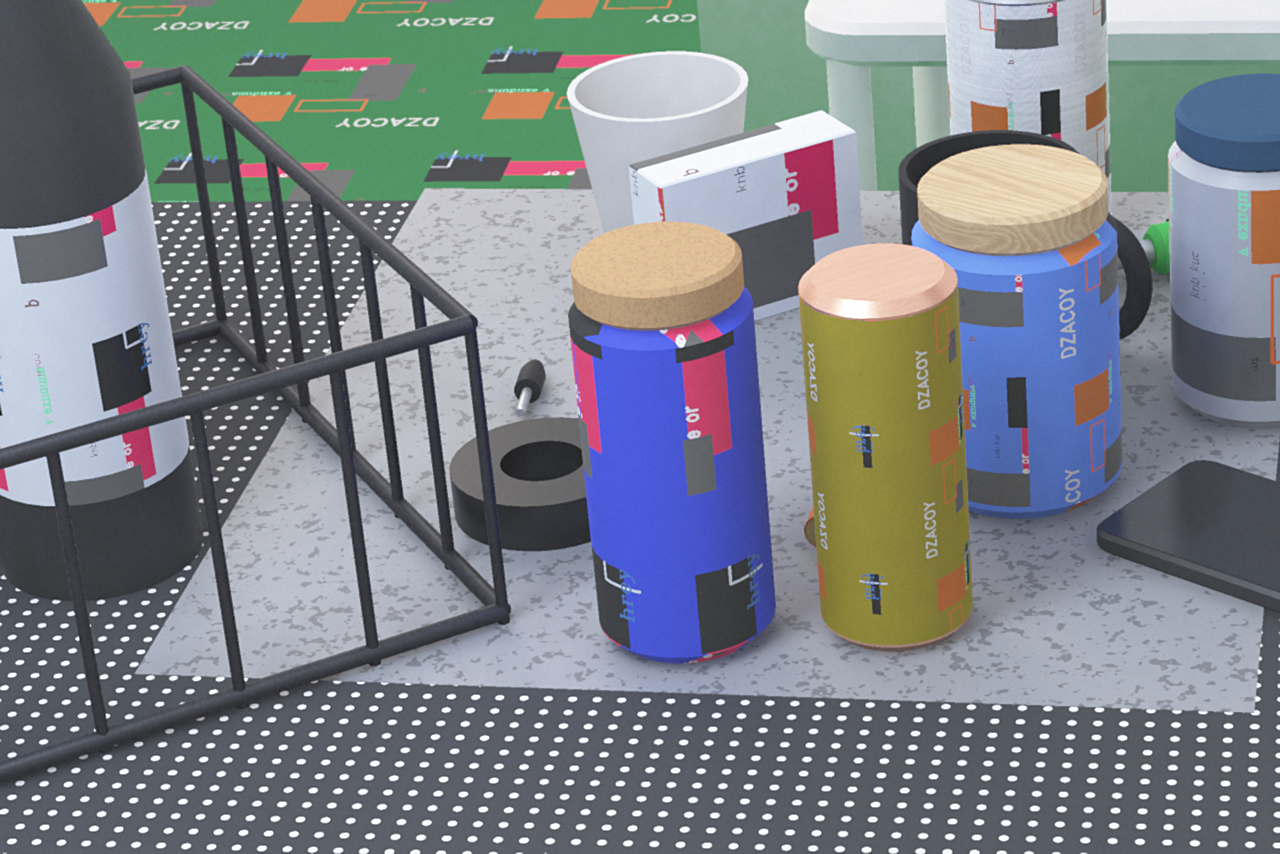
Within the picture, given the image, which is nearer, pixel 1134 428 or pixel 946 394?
pixel 946 394

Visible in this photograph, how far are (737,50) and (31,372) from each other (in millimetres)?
1806

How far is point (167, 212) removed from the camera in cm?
163.9

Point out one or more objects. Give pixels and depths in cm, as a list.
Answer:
- box (763, 199): 146.7 cm
- can (887, 445): 120.9 cm

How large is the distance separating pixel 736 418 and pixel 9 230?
0.864 feet

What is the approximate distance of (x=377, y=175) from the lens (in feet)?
10.931

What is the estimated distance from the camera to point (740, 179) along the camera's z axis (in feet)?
4.784

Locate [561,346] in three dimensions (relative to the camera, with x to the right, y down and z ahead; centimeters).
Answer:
(-3.2, -3.3, 148.4)

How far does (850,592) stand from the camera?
4.073 ft

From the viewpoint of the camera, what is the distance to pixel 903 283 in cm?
119.9

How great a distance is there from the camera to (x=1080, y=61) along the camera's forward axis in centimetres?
147.5

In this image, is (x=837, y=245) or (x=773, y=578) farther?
(x=837, y=245)

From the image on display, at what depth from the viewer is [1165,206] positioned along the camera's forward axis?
1.556m

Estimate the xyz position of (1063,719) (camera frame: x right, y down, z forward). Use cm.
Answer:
(14.0, 9.7, 120.4)

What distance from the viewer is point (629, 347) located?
3.921ft

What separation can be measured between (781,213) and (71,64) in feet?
1.115

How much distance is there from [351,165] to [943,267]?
218.9 cm

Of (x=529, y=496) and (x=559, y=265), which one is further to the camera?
(x=559, y=265)
